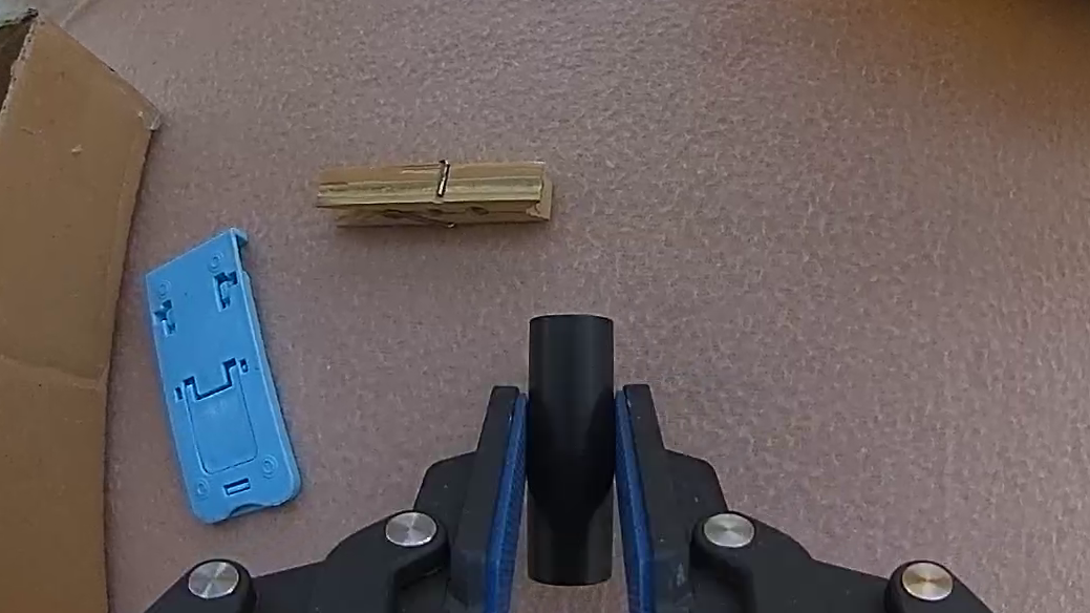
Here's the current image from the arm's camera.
Moving the short black cylinder over to the cardboard box at (42, 245) requires a horizontal shift in the frame to the left.
The cardboard box at (42, 245) is placed, relative to the flat blue plastic stand at (220, 381), to the left in this shot.
In this photo, the way the cardboard box at (42, 245) must go, left or right, to reach the wooden clothespin is right.
Vertical direction in the photo, the wooden clothespin to the short black cylinder: down.
The answer for where the cardboard box at (42, 245) is vertically in the image relative to the flat blue plastic stand at (220, 381) is up.
